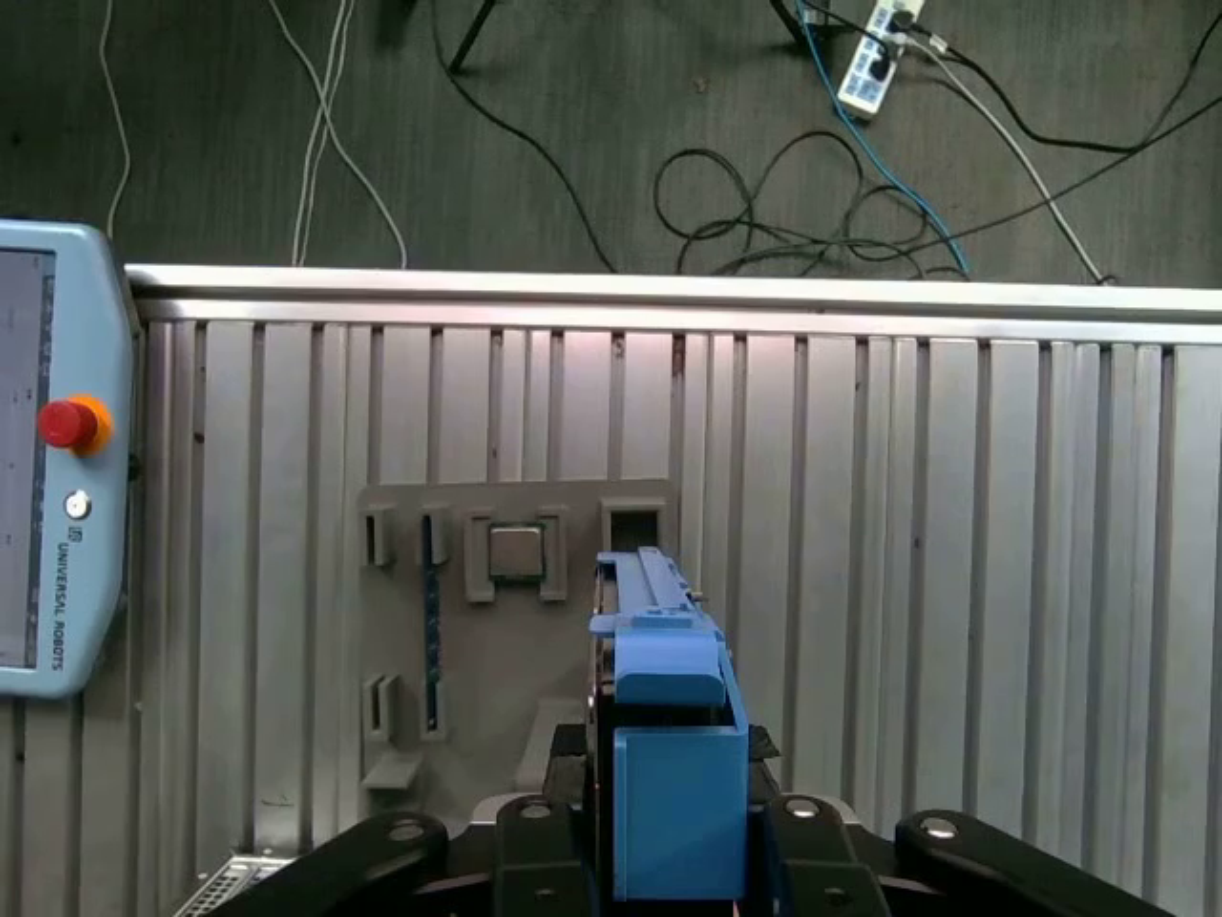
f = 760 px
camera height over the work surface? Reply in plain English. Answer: It's 50.0 cm up.
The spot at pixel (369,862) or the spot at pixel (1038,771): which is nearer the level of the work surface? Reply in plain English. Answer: It's the spot at pixel (1038,771).
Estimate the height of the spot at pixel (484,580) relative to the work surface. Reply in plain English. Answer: It's 1.9 cm up.
